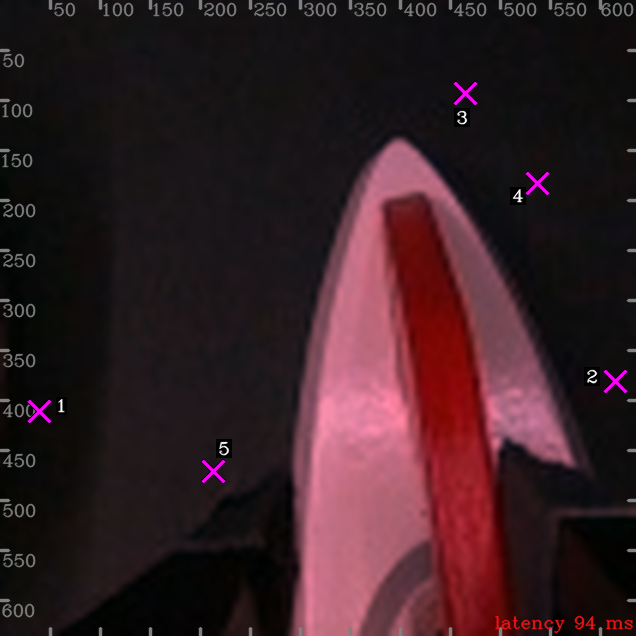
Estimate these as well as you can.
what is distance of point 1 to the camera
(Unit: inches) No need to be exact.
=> 8 in
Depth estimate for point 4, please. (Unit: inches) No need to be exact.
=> 8 in
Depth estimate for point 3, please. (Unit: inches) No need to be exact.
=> 8 in
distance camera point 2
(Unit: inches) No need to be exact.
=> 8 in
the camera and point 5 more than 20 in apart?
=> Nope
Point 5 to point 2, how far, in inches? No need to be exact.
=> 4 in
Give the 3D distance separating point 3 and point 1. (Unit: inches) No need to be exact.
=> 4 in
